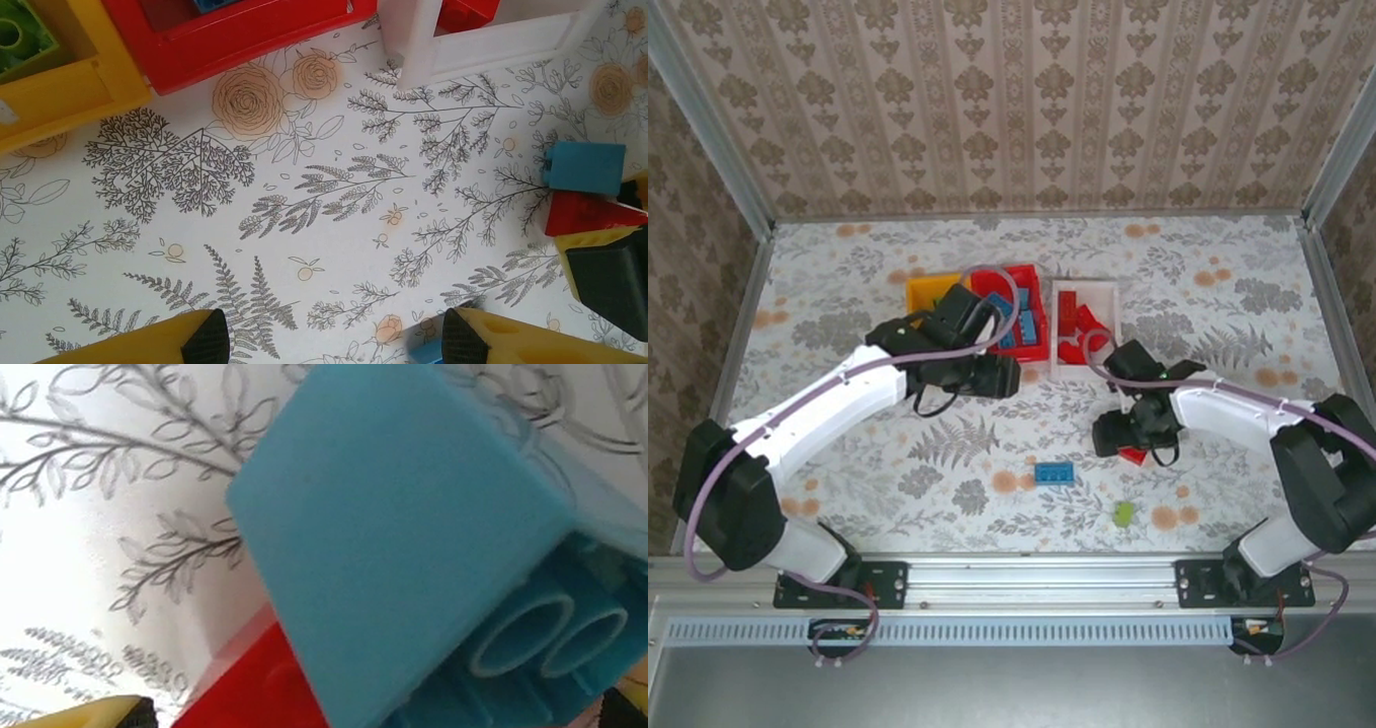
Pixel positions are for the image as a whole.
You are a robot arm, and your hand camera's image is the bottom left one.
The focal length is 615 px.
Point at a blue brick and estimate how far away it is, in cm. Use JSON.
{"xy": [414, 535], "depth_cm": 6.2}
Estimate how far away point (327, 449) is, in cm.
7.3
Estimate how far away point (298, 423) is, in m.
0.078
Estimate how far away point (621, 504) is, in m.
0.077
